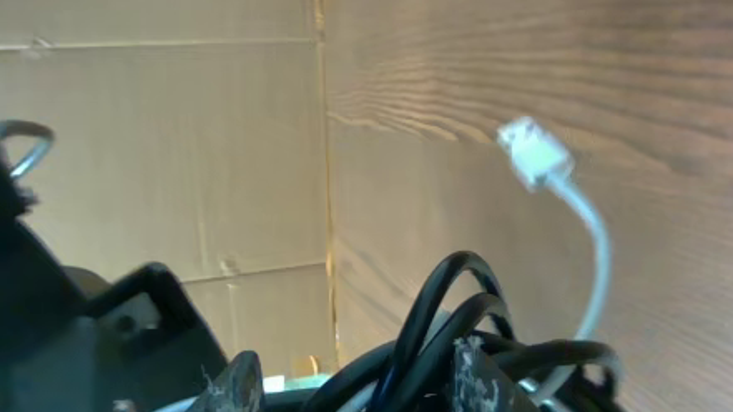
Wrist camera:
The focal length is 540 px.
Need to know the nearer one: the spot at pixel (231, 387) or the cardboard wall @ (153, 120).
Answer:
The spot at pixel (231, 387).
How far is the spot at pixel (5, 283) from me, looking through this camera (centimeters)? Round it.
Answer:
13 cm.
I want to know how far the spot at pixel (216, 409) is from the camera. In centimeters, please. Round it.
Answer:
8 cm.
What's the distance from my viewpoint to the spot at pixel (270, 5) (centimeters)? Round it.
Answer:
83 cm.
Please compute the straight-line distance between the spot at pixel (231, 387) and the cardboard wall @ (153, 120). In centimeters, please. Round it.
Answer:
80 cm.
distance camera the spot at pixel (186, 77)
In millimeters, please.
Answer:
816 mm.
